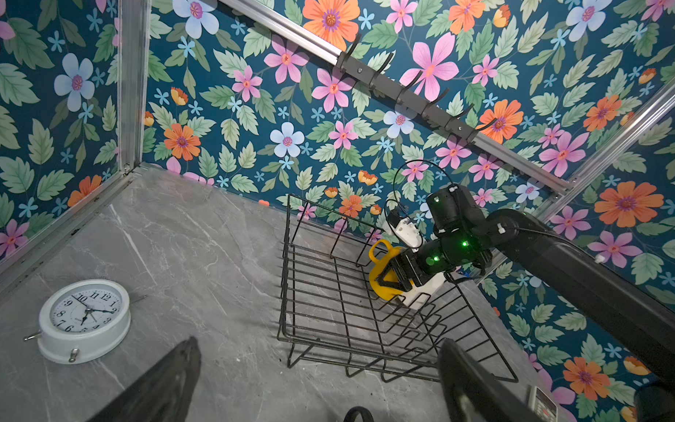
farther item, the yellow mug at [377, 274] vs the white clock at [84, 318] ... The yellow mug.
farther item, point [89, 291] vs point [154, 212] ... Point [154, 212].
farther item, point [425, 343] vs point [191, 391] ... Point [425, 343].
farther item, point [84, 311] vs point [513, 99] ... Point [513, 99].
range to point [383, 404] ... 42.0 cm.
